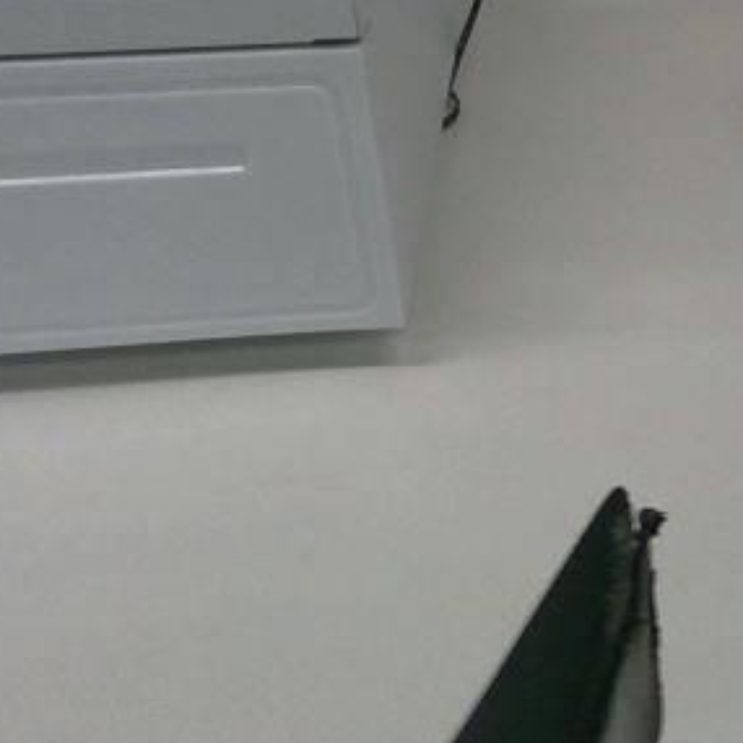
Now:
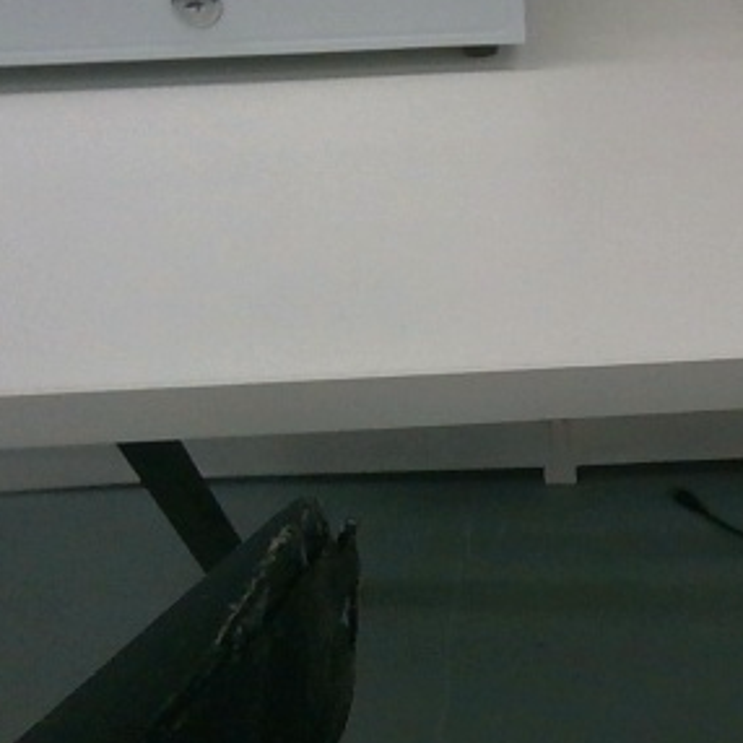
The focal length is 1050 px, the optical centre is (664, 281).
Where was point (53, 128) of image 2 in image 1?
out of view
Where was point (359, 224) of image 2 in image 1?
out of view
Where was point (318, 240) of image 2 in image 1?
out of view
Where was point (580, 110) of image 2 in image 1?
[489, 492]
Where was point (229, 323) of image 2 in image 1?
out of view
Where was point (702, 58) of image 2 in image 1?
[713, 326]
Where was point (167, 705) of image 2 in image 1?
on the gripper
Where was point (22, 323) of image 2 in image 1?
out of view
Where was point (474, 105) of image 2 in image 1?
[293, 479]
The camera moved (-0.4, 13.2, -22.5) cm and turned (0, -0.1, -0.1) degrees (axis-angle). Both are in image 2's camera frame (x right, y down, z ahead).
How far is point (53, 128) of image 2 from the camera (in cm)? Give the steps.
Match in image 1: out of view, so can't triangulate
Depth ≈ 46.1 cm
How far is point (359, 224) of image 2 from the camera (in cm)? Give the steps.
Match in image 1: out of view, so can't triangulate
Depth ≈ 39.0 cm
